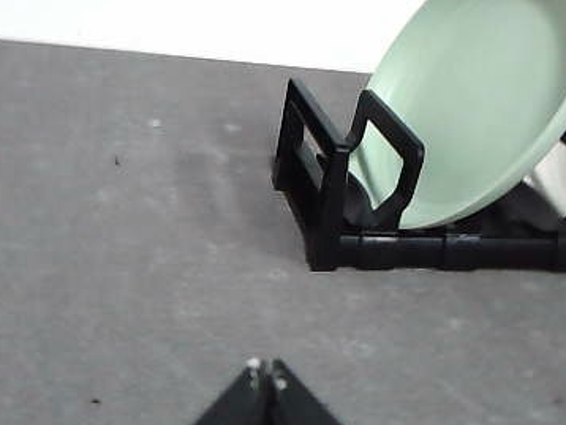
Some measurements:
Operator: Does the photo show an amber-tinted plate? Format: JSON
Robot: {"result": false}
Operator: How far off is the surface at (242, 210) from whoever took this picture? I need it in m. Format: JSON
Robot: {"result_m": 0.470}
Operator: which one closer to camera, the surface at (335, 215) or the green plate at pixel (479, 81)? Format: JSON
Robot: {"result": "surface at (335, 215)"}
